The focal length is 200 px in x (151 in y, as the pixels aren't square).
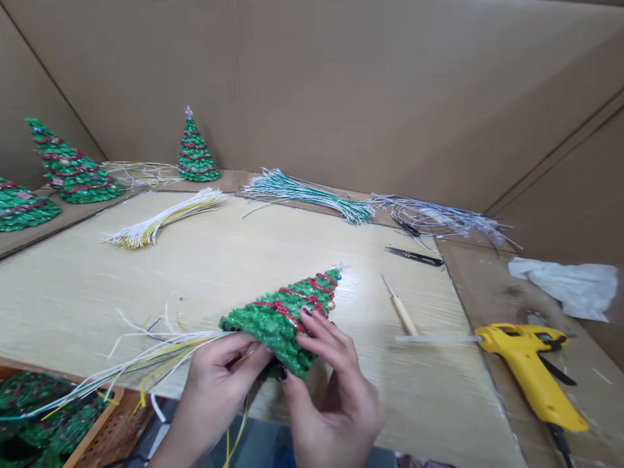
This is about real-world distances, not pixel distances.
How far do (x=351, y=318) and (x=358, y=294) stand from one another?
0.157ft

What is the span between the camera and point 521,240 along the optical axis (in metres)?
2.038

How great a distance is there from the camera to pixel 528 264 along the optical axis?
15.41 inches

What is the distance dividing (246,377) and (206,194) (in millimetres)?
410

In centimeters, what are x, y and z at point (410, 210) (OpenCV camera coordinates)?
(25.6, -8.4, 55.1)

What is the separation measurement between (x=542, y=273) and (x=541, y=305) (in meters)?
0.075

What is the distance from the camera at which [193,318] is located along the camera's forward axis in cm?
24.2

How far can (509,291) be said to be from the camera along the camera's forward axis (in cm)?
36.1

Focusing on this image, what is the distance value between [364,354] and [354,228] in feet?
0.963

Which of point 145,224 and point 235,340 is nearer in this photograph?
point 235,340

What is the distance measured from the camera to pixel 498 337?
0.830 ft

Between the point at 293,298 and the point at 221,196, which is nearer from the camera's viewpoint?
the point at 293,298

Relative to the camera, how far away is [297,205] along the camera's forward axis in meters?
0.485

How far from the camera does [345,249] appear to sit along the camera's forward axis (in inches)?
15.47

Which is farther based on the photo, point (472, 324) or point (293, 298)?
point (472, 324)

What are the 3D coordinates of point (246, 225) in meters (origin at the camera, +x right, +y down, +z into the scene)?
(-0.134, -0.024, 0.405)

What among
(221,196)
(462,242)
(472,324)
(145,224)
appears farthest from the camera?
(462,242)

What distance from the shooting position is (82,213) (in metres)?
0.351

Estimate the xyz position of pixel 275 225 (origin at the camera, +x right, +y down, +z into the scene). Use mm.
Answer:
(-76, -23, 417)

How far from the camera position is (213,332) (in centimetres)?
19.9

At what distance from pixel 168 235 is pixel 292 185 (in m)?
0.329

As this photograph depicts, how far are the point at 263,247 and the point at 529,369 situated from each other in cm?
38.8

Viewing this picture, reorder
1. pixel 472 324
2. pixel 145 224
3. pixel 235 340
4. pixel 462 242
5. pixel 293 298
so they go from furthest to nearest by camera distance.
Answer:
pixel 462 242
pixel 145 224
pixel 472 324
pixel 293 298
pixel 235 340
